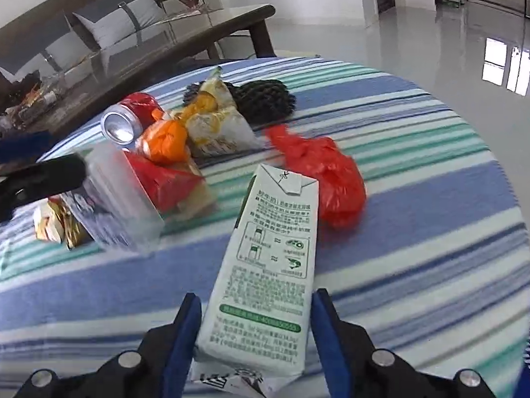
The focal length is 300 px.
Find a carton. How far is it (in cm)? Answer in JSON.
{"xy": [270, 267], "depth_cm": 12.9}
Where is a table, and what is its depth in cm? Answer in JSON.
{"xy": [425, 209], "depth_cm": 19.3}
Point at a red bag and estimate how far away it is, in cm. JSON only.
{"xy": [322, 171], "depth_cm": 19.6}
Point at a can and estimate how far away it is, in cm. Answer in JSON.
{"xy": [121, 126], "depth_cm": 34.0}
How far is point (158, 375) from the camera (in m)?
0.072
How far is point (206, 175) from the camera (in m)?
0.278
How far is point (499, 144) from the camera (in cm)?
83.4
